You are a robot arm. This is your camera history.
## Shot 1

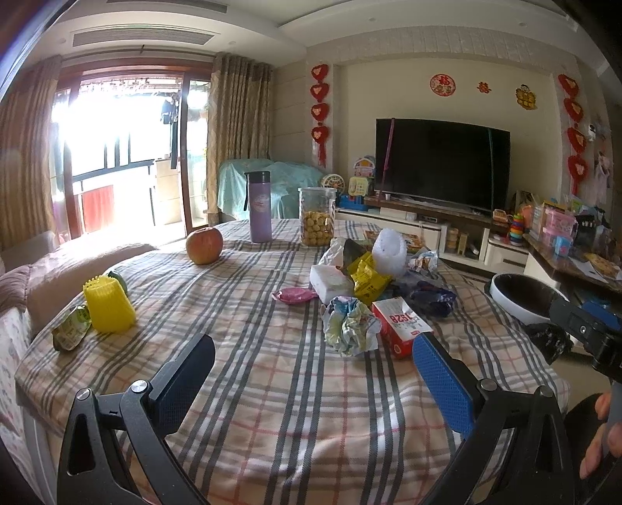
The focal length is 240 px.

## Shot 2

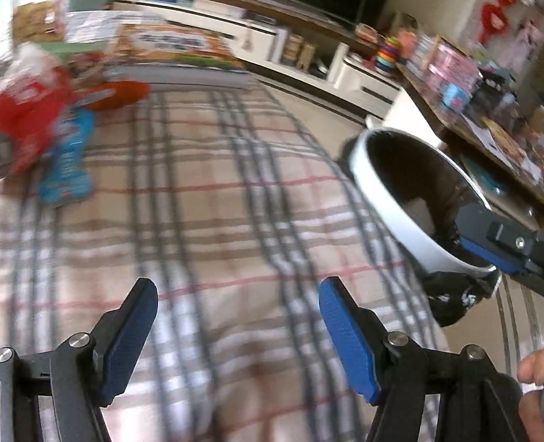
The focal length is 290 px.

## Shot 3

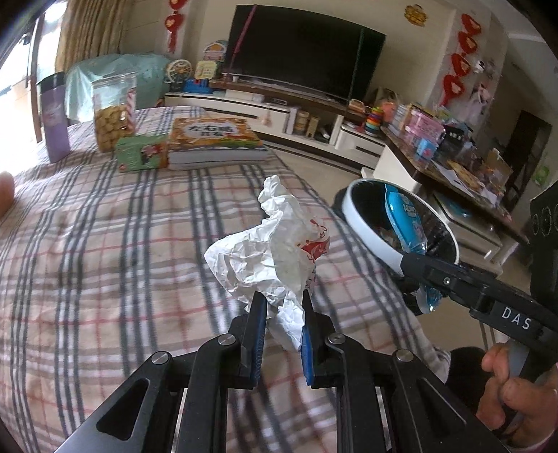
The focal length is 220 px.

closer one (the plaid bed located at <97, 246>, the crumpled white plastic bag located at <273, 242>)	the crumpled white plastic bag
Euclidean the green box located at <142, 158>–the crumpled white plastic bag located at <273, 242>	28.8 cm
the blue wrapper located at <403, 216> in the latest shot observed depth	14.7 cm
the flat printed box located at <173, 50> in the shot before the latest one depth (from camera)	29.5 cm
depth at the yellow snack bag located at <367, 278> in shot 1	36.2 cm
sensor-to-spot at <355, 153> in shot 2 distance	26.2 cm
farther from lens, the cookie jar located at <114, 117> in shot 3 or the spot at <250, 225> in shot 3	the cookie jar located at <114, 117> in shot 3
